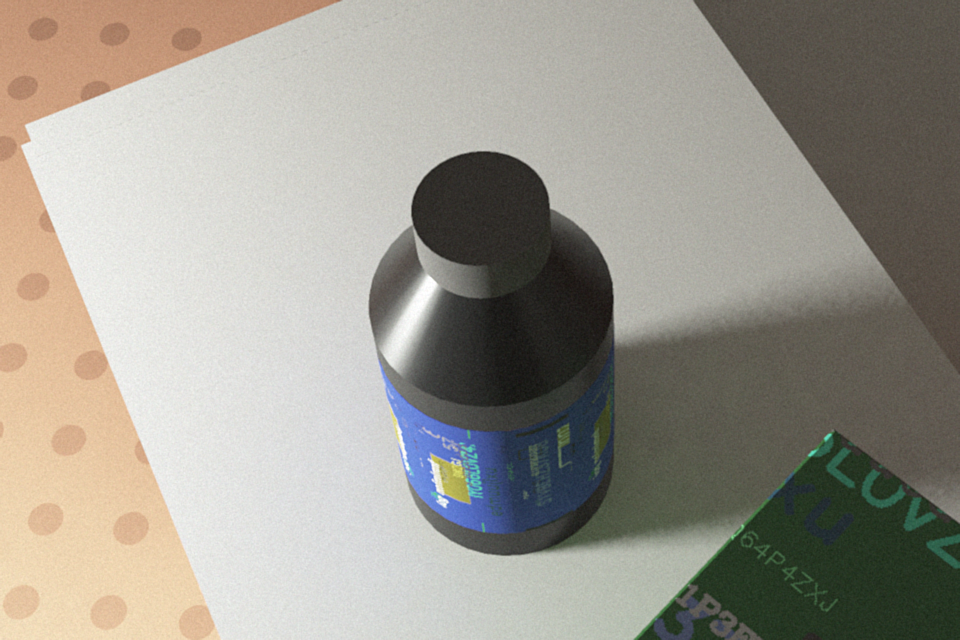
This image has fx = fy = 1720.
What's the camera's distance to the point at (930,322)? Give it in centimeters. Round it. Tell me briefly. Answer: The scene depth at the point at (930,322) is 75 cm.
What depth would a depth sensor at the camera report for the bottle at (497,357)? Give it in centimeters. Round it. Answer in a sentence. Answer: In this image, the depth of the bottle at (497,357) is roughly 38 cm.
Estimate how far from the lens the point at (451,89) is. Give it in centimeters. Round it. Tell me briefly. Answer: The depth of the point at (451,89) is 54 cm.
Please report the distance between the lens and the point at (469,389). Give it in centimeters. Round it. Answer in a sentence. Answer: The z-distance from the camera to the point at (469,389) is 39 cm.
